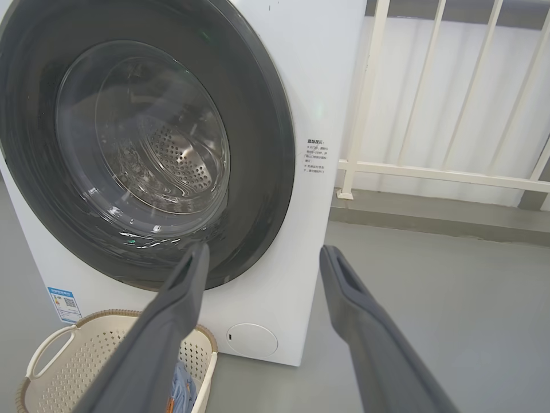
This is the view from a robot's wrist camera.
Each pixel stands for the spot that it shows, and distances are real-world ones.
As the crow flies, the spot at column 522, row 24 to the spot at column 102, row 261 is 1421 millimeters.
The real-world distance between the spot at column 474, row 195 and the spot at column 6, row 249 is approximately 1828 millimeters.
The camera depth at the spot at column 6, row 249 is 863 millimeters.
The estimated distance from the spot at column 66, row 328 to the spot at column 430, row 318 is 830 millimeters.
